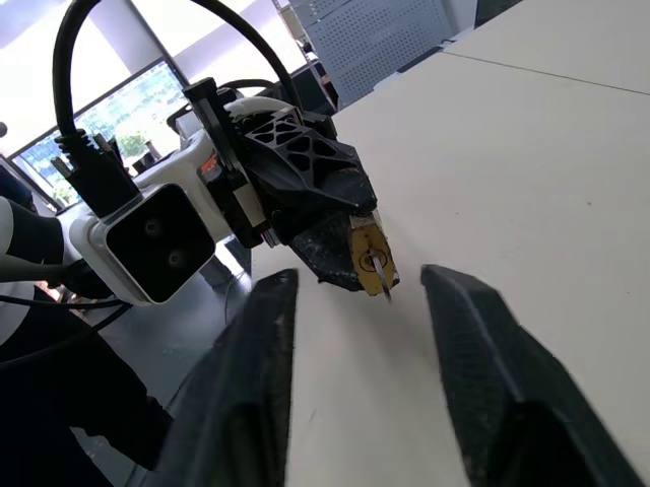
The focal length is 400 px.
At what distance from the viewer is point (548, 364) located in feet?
0.206

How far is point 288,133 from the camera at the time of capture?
0.141 metres

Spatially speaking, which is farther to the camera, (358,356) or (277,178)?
(358,356)

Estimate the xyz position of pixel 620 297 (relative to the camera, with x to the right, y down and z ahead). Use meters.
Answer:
(0.153, 0.028, 0.201)

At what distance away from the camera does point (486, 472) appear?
65 mm

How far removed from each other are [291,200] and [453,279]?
0.213ft

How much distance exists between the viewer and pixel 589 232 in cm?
24.1

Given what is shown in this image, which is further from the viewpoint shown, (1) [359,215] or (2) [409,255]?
(2) [409,255]

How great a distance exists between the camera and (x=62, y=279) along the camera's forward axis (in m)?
0.281

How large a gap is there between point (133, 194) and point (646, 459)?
0.230 m

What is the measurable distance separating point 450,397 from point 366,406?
0.525 feet

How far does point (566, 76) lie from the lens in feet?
1.327

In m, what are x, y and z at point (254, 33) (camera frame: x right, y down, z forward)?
(-0.032, -0.104, 0.197)

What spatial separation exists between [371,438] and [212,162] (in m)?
0.162

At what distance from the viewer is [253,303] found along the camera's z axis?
0.257 ft

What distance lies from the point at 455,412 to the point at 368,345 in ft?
0.615

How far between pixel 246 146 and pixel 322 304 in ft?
0.608

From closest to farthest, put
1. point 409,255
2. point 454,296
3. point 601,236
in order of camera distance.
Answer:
point 454,296 → point 601,236 → point 409,255

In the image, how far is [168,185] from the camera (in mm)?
167

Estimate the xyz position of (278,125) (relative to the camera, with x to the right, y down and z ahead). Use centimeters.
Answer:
(-1.5, -4.5, 15.0)

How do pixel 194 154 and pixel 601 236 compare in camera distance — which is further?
pixel 601 236

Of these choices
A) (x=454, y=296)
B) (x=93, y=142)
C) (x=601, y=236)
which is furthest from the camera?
(x=601, y=236)

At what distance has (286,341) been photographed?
0.075 meters
